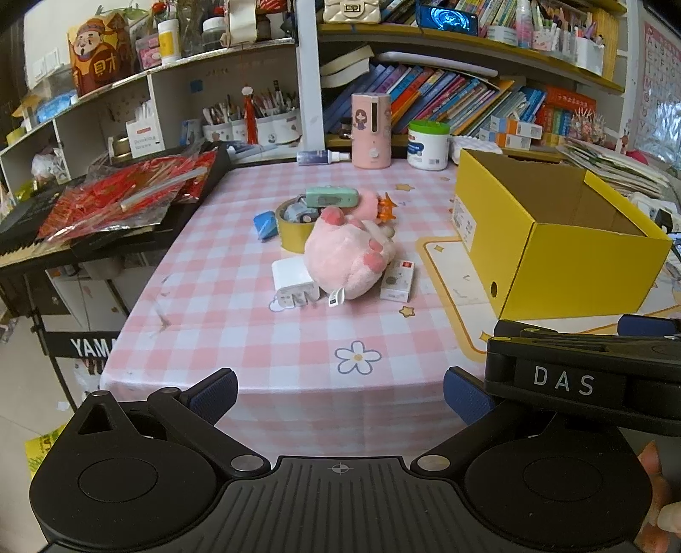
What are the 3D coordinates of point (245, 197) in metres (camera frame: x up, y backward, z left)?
(0.181, -0.559, 0.181)

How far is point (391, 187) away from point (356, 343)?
37.0 centimetres

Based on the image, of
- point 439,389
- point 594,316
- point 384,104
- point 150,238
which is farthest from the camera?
point 384,104

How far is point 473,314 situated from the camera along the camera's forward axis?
313 mm

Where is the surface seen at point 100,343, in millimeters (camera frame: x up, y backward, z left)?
(-161, -806, 785)

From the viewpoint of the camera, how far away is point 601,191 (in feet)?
1.143

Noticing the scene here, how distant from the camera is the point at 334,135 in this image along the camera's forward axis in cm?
72.2

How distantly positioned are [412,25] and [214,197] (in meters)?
0.620

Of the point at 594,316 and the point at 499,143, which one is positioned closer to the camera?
the point at 594,316

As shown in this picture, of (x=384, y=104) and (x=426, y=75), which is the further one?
(x=426, y=75)

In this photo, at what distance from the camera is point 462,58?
63.3cm

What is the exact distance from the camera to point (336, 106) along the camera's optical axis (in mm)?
689

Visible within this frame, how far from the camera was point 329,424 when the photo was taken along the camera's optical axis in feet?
0.911

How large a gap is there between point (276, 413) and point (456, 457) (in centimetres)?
23.6

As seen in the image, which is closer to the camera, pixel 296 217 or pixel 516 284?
pixel 516 284

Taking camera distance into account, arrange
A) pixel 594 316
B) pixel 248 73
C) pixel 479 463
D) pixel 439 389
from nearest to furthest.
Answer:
pixel 479 463
pixel 439 389
pixel 594 316
pixel 248 73

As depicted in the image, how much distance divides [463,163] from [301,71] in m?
0.437

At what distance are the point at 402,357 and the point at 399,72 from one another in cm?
70.8

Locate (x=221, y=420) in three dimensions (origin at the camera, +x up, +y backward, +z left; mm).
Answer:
(-123, -277, 117)

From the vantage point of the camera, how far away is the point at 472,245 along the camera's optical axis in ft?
1.239

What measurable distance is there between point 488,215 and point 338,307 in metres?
0.195

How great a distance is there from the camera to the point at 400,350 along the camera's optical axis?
0.284 m

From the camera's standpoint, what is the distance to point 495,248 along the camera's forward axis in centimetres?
30.8
